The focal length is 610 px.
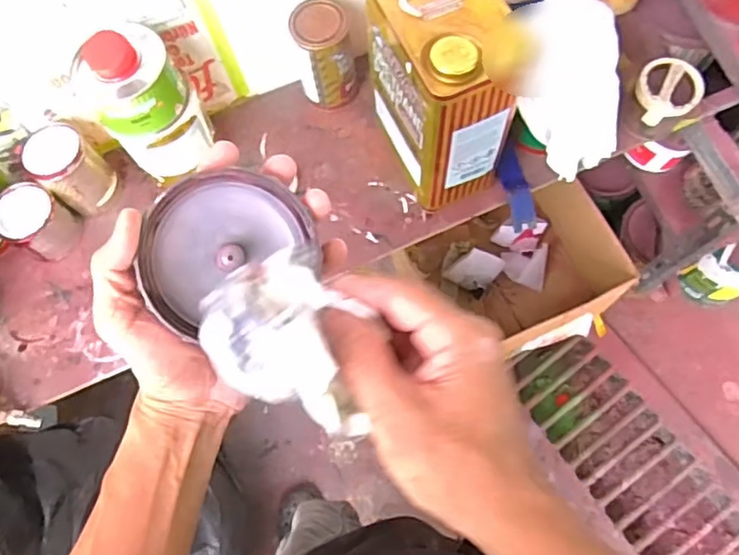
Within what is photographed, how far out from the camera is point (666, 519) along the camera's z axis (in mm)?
1317

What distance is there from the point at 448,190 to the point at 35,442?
0.835 meters

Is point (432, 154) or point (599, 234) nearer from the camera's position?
point (432, 154)

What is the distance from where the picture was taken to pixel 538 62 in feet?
2.126

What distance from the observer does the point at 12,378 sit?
2.357 feet

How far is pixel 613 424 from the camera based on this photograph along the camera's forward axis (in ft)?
4.490

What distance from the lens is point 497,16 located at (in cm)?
55.1

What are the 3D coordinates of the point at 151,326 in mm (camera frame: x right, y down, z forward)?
(-125, 28, 349)

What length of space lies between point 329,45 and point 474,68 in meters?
0.231

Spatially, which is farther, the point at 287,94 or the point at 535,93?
the point at 287,94

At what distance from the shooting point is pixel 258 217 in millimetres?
377

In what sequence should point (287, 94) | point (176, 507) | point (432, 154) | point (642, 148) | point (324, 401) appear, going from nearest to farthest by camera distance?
point (324, 401)
point (176, 507)
point (432, 154)
point (287, 94)
point (642, 148)

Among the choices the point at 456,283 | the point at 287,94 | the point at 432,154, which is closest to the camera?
the point at 432,154

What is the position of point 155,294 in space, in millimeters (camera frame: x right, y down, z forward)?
(-124, 10, 354)

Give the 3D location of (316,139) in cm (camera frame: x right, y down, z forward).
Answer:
(-6.9, -18.2, 79.4)

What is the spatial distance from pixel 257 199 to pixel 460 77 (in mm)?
259

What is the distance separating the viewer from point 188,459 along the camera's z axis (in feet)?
1.205

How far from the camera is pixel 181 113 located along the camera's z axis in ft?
2.177

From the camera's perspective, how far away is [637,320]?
132.8 centimetres

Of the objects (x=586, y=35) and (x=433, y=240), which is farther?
(x=433, y=240)

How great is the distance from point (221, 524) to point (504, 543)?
0.943 m

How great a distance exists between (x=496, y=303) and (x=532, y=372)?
0.591ft

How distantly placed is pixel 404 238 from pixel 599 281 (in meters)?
0.625
